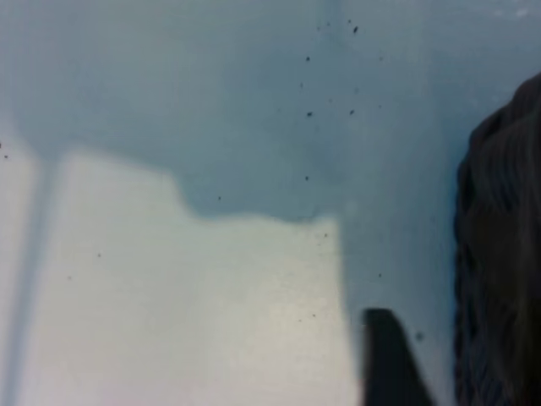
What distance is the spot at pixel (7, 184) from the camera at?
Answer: ~18.3 cm
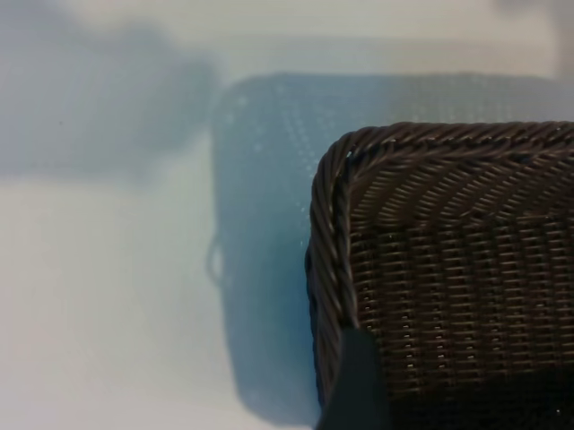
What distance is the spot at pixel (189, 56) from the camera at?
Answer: ~40.1 cm
